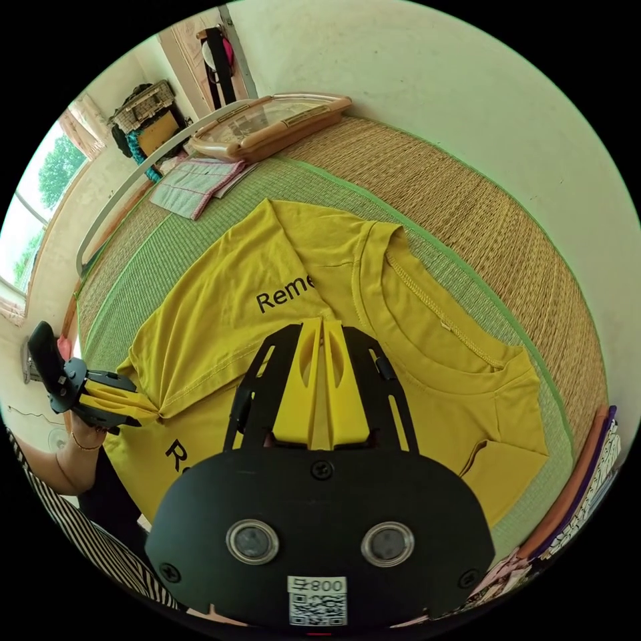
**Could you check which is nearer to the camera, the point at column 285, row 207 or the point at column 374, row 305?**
point at column 374, row 305

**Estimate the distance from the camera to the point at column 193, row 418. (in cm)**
23.8

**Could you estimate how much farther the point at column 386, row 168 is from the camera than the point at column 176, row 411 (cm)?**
7.7

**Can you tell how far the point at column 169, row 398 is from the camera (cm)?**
24.1

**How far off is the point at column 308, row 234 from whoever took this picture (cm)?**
29.3

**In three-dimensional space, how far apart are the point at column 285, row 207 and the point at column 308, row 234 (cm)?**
8.7

